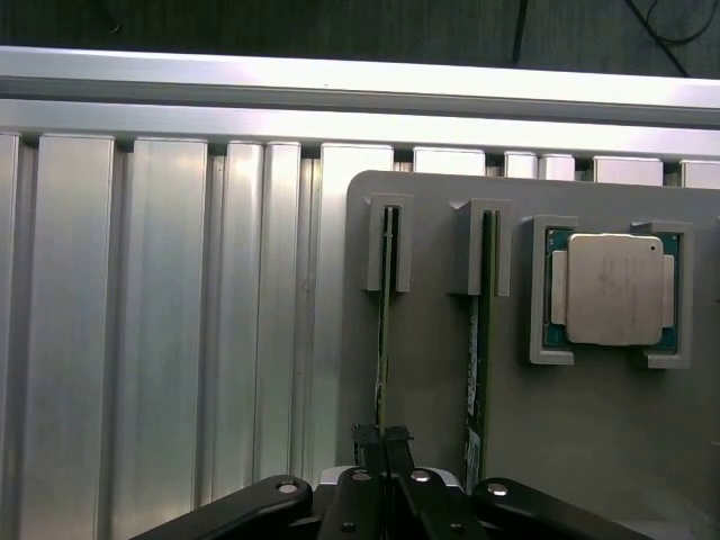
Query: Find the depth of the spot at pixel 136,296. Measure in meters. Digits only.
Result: 0.186
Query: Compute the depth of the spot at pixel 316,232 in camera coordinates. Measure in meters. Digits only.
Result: 0.191
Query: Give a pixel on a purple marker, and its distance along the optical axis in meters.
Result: Can't see any purple marker.
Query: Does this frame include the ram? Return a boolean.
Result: True
